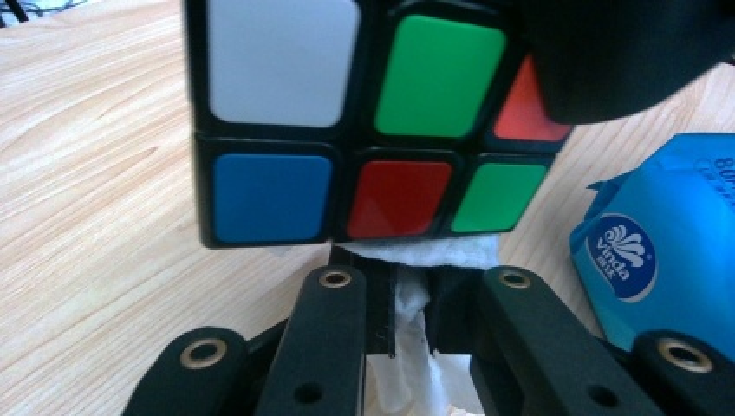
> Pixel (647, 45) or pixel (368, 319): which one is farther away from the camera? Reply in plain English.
As for pixel (647, 45) and pixel (368, 319), the farther away is pixel (368, 319).
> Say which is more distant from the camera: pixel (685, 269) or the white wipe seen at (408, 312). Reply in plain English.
From the camera's viewpoint, the farther of pixel (685, 269) and the white wipe seen at (408, 312) is pixel (685, 269).
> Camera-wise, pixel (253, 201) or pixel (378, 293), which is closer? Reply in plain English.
In the comparison between pixel (253, 201) and pixel (378, 293), the closer to the camera is pixel (253, 201).
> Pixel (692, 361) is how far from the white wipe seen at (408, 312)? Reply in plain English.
From the white wipe seen at (408, 312) to pixel (692, 361) it is 58 millimeters.
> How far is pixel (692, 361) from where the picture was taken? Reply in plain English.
In camera coordinates, pixel (692, 361) has a depth of 65 millimeters.
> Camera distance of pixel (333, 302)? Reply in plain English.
In camera coordinates, pixel (333, 302) has a depth of 76 millimeters.
